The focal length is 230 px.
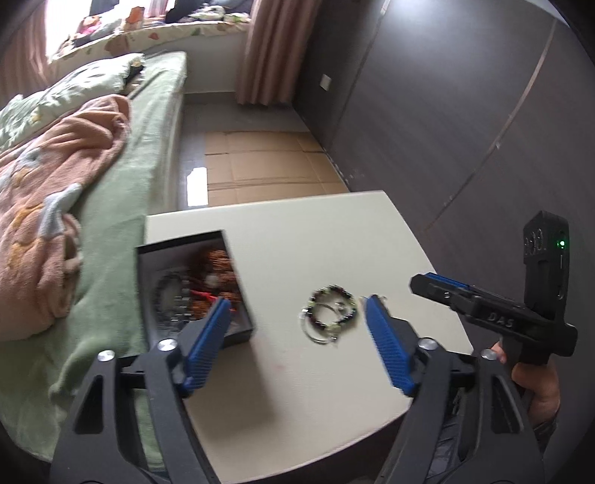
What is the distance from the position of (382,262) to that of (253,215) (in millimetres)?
216

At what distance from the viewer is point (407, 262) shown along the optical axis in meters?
0.366

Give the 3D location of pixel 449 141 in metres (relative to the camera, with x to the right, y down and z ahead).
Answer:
(0.502, -0.329, 0.591)

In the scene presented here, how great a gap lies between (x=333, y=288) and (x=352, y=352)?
91 mm

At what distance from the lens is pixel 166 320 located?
0.215m

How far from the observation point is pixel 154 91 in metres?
0.554

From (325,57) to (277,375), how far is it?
5.165 ft

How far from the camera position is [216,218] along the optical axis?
32.8cm

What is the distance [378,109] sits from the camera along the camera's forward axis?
33.50 inches

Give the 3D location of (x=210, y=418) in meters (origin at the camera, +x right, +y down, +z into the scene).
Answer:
(-0.091, 0.186, 0.178)

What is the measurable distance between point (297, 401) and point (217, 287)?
0.514ft

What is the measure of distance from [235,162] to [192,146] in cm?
29.2

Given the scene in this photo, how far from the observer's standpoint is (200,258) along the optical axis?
9.91 inches

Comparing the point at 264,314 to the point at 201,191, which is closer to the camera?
the point at 264,314

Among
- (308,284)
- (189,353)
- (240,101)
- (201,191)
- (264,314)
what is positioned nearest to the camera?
(189,353)

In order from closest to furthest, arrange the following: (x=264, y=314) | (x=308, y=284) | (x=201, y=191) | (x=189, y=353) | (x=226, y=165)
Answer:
(x=189, y=353), (x=264, y=314), (x=308, y=284), (x=201, y=191), (x=226, y=165)

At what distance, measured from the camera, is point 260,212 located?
353 mm

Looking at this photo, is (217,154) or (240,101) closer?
(217,154)

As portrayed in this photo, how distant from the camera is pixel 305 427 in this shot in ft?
0.637

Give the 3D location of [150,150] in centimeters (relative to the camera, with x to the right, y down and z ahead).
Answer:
(-32.4, -20.2, 40.5)

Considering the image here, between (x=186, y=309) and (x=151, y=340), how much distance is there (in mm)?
53

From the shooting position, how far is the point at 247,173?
1070 millimetres

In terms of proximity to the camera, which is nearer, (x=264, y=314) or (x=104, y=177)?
(x=264, y=314)
